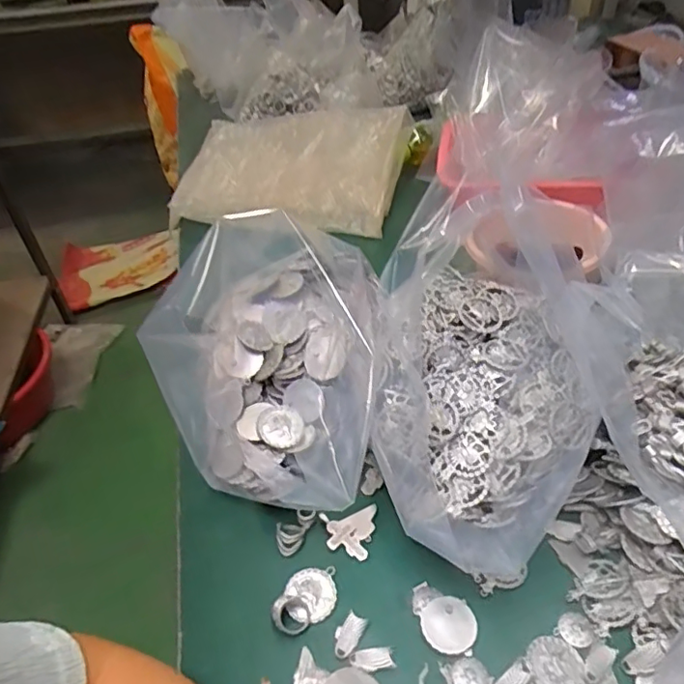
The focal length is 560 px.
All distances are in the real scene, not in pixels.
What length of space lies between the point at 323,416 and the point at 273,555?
0.371ft

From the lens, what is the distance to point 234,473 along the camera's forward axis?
46.8cm

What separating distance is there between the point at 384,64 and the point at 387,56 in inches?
0.62

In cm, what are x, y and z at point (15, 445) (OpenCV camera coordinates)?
(-81.7, 26.0, 140.0)

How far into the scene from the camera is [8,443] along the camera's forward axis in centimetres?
139.3

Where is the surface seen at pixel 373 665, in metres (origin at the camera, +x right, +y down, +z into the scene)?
(0.021, 0.212, 0.367)

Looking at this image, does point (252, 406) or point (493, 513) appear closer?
point (493, 513)

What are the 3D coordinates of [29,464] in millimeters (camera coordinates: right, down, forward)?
(-778, 304, 1391)

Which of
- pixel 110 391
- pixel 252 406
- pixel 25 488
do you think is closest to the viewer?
pixel 252 406

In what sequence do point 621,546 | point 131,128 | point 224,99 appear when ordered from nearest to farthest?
point 621,546 < point 224,99 < point 131,128

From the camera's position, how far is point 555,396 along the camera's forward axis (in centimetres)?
40.4

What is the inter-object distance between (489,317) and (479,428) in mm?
93

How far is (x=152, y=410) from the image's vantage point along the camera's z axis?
1327 mm

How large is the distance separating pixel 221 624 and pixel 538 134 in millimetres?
663

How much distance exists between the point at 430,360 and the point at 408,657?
0.20 metres

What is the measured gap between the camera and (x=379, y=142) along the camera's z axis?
0.81 metres

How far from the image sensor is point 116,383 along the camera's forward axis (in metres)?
1.51

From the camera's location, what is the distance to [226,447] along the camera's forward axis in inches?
18.45

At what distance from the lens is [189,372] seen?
1.451 ft

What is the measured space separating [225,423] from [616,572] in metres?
0.32

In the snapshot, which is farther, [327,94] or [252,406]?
[327,94]

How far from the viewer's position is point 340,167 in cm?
83.1

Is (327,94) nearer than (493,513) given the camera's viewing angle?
No
